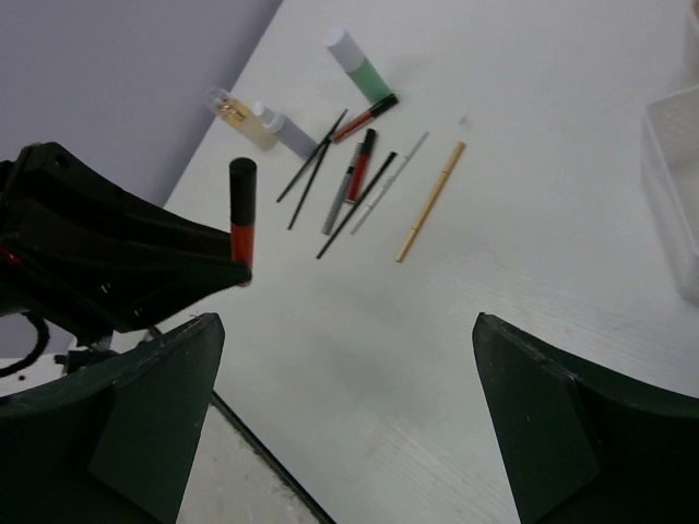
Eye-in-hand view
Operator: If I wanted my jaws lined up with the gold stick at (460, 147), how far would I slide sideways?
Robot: Right by 12.6 centimeters
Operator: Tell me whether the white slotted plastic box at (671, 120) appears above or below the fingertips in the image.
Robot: Above
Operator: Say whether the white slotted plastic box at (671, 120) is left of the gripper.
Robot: Nope
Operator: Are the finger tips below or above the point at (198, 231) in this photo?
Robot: Below
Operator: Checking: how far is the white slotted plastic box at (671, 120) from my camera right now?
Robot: 31.2 centimeters
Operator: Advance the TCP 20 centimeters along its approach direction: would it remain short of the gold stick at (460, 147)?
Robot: Yep
